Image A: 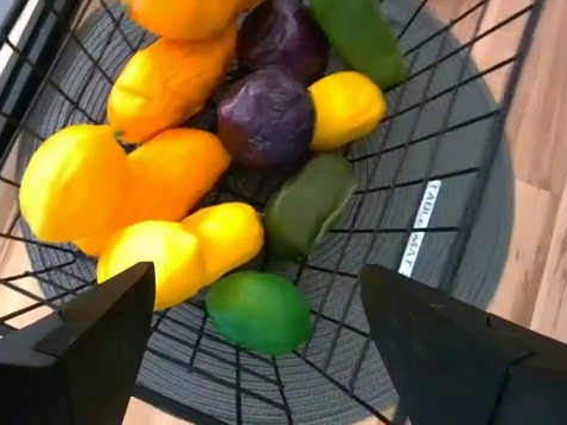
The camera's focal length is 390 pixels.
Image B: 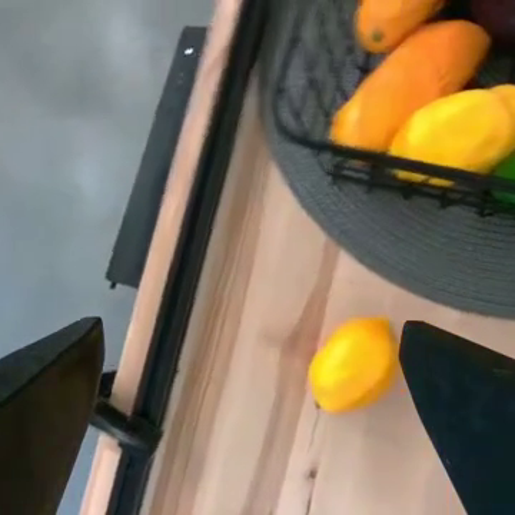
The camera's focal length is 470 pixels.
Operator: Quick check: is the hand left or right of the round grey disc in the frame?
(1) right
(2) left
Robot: 2
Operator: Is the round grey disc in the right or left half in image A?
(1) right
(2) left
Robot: 2
